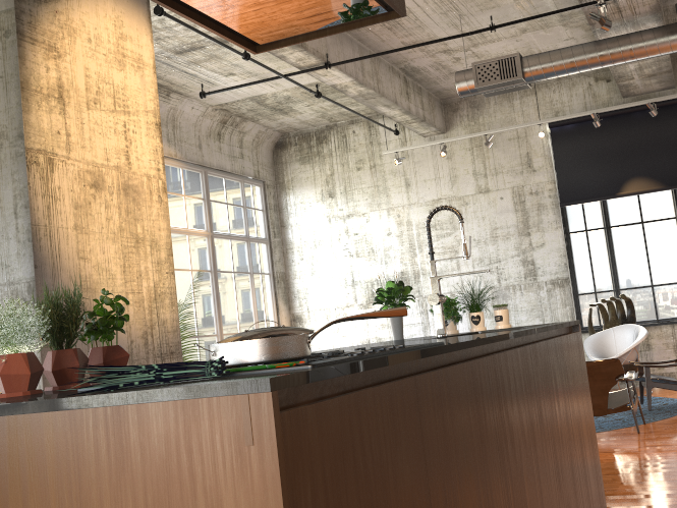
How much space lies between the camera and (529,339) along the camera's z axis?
441 cm

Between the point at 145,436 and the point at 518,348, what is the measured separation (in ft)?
7.79

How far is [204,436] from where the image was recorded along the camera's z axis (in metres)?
1.78

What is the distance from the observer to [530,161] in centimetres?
1534

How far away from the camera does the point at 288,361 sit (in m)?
2.31

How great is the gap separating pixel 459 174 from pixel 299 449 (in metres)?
14.3

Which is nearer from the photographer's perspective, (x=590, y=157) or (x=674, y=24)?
(x=674, y=24)

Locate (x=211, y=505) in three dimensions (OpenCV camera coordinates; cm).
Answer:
(-25, 49, 176)

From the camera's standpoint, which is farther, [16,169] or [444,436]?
[16,169]

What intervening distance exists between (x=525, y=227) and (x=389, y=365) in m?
13.2

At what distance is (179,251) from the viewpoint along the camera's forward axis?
45.4 feet

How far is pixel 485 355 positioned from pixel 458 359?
39cm

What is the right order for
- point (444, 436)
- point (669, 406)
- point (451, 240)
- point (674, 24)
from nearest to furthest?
point (444, 436) < point (674, 24) < point (669, 406) < point (451, 240)

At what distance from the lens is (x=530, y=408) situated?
3.95 metres

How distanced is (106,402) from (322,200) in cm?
1499

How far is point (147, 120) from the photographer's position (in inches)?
259

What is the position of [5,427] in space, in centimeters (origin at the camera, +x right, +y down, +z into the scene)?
(-73, 38, 197)

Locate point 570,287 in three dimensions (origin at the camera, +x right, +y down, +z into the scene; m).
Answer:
(3.84, 0.55, 15.01)

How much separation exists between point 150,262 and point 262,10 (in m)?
3.43

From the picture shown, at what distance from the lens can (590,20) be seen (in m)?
10.6

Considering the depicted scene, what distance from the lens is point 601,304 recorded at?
14.4 m

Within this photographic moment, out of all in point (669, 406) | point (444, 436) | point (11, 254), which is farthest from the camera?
point (669, 406)
